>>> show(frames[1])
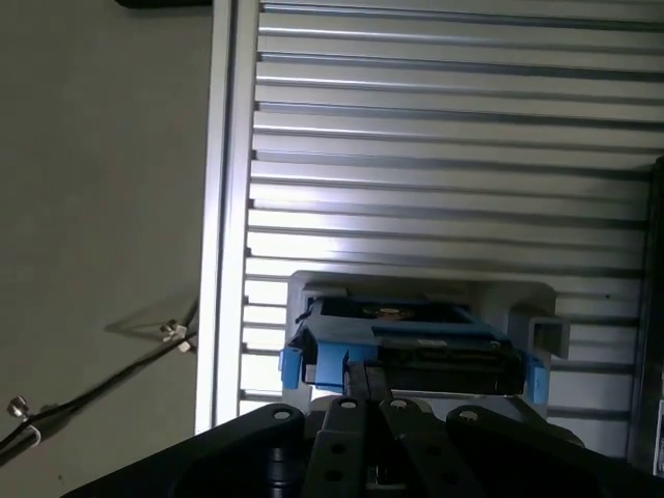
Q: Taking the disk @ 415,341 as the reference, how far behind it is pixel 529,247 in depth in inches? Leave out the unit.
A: 6
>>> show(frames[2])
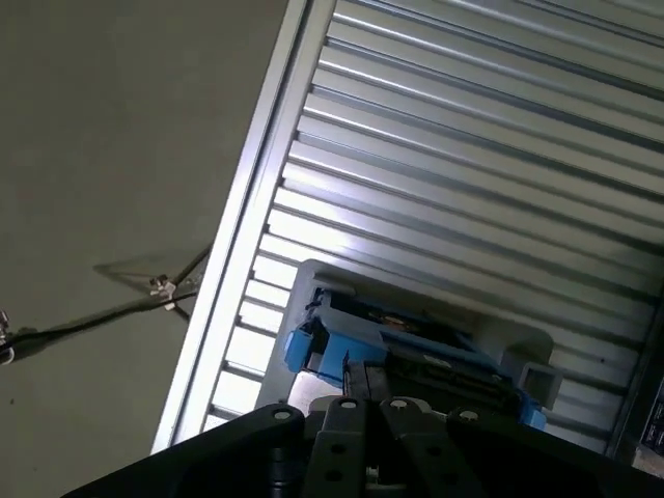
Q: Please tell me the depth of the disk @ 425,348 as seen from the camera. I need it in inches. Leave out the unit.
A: 8
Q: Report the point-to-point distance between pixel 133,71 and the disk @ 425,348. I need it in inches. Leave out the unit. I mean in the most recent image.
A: 44
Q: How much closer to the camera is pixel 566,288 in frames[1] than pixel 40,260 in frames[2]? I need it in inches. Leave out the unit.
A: 29
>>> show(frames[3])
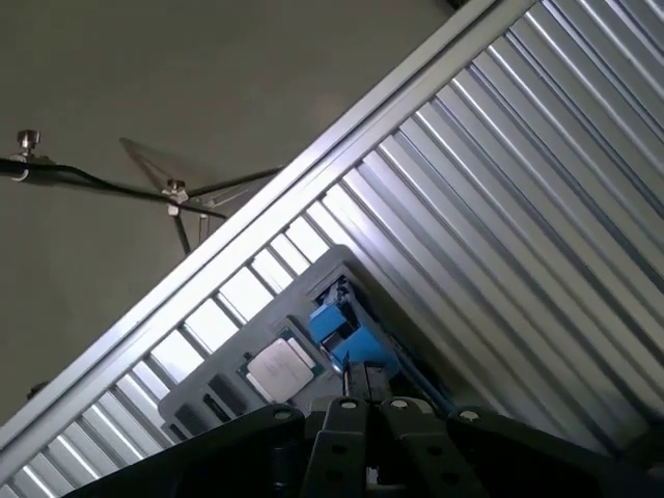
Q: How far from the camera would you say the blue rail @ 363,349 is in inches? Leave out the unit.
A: 7
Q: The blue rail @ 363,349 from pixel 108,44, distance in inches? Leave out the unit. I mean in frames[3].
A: 46
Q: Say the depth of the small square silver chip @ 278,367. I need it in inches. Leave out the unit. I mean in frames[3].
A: 12
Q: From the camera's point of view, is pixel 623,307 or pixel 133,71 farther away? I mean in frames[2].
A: pixel 133,71
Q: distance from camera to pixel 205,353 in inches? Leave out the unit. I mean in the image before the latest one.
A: 13
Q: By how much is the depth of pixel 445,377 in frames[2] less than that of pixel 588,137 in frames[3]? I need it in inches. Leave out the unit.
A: 6
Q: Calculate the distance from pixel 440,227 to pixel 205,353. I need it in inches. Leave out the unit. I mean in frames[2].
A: 9
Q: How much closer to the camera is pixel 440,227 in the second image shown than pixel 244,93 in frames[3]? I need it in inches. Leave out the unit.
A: 27
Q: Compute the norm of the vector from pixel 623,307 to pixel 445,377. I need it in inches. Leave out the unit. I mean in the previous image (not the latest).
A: 10
